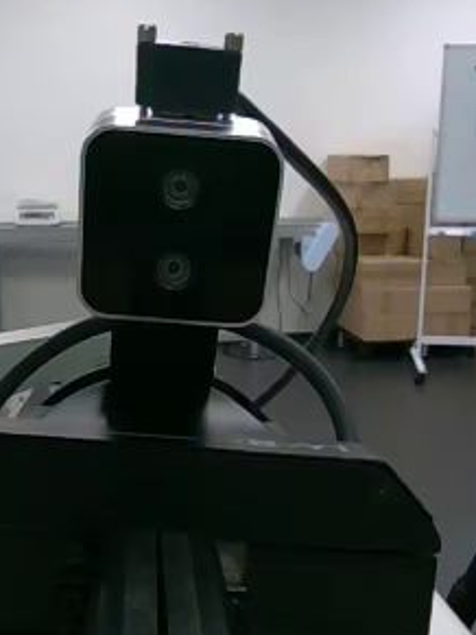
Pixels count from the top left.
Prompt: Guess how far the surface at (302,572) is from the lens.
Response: Roughly 0.17 meters from the viewpoint.

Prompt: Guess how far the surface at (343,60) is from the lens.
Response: Roughly 5.19 meters from the viewpoint.

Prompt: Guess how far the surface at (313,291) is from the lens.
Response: Roughly 5.50 meters from the viewpoint.

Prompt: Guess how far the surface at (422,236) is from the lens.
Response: Roughly 5.23 meters from the viewpoint.

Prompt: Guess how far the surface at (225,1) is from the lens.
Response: Roughly 5.02 meters from the viewpoint.

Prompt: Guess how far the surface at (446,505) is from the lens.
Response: Roughly 3.08 meters from the viewpoint.

